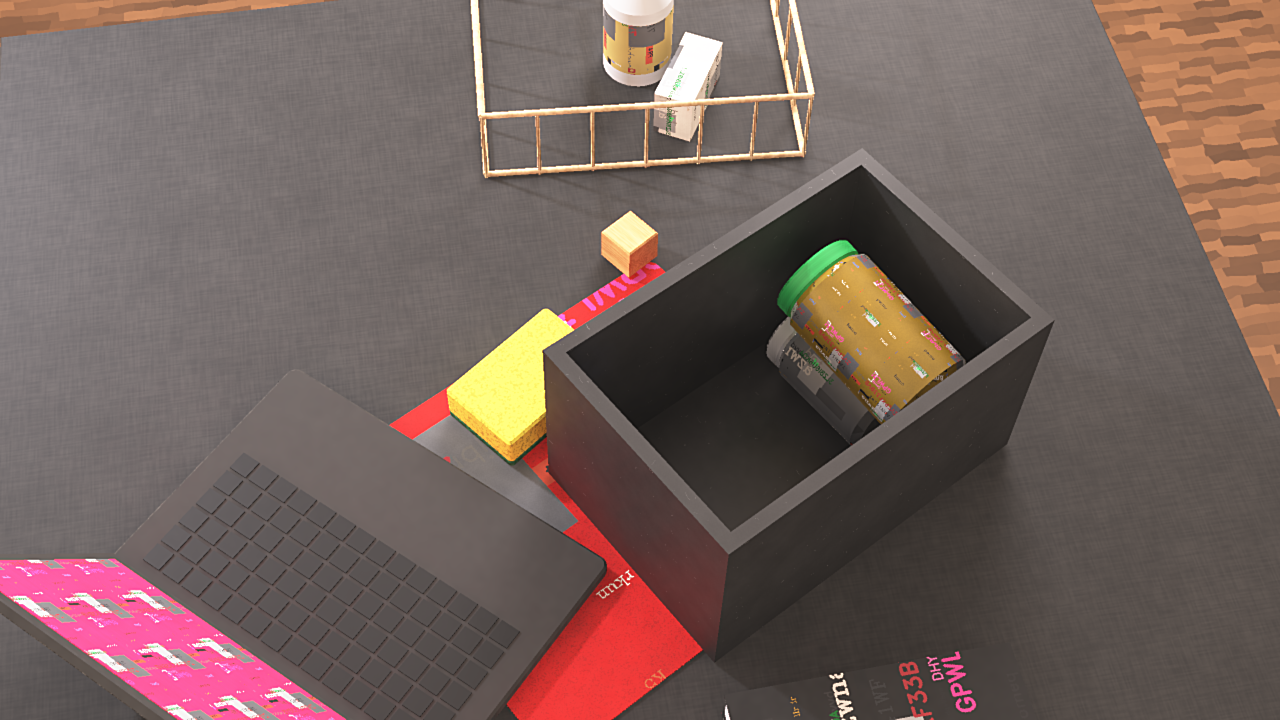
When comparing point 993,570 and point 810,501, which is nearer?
point 810,501

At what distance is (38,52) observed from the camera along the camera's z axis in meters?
1.551

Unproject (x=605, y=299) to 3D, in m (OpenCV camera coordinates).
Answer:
(-0.029, -0.050, 1.405)

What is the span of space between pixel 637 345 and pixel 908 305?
0.200 meters

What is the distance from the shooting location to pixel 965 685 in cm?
118.9

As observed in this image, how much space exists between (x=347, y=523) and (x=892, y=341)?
1.397 feet

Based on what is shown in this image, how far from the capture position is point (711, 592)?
115.1 cm

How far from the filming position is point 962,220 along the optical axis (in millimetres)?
1461

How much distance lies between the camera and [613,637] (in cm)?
123.7

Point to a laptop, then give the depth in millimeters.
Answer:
(312,581), 1244 millimeters

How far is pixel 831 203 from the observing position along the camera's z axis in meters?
1.281

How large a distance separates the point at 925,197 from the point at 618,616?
0.480 metres

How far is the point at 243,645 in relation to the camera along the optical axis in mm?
1212

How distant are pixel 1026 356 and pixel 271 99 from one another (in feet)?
2.367

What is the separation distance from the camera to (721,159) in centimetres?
148.8

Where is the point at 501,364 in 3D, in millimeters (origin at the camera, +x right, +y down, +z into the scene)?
(-108, 4, 1326)

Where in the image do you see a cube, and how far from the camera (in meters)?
(629, 244), 1.396 meters

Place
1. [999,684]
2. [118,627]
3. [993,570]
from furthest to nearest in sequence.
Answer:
[993,570]
[999,684]
[118,627]
